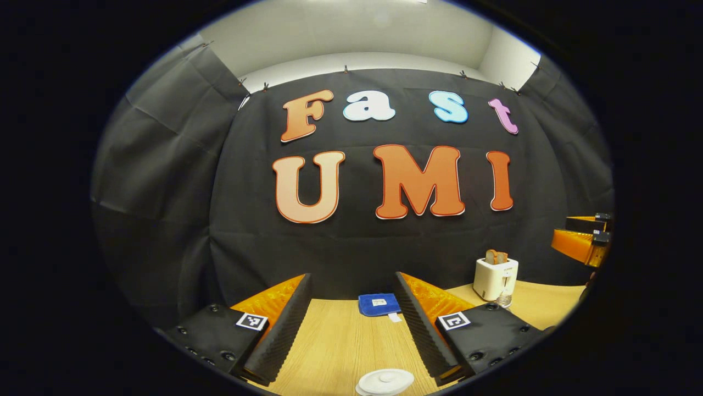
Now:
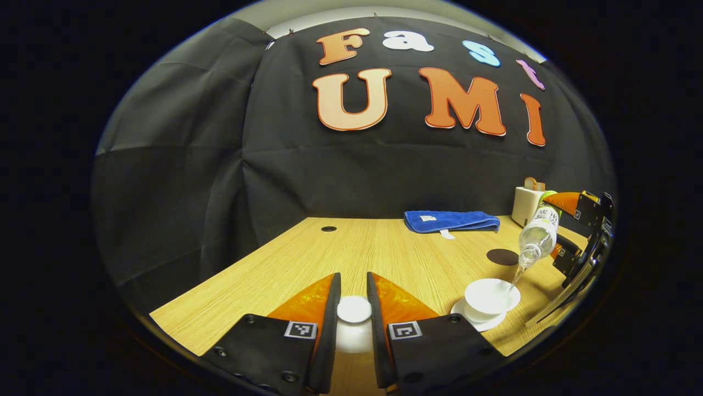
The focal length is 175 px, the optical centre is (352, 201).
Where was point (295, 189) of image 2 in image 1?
[256, 270]
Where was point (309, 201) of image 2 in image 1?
[270, 281]
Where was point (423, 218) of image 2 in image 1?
[374, 302]
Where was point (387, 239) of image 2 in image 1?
[334, 325]
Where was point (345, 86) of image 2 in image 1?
[301, 172]
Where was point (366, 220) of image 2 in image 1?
[321, 302]
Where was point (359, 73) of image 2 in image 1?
[314, 158]
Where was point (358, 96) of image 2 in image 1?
[312, 185]
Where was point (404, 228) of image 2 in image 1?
[355, 311]
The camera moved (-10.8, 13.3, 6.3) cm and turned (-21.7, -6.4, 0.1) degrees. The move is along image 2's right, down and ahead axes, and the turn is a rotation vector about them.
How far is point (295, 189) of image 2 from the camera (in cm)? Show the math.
Same point in image 1: (256, 270)
Lens distortion: too large to triangulate
Depth ≈ 70.6 cm
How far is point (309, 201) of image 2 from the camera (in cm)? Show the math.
Same point in image 1: (270, 281)
Lens distortion: too large to triangulate
Depth ≈ 72.6 cm
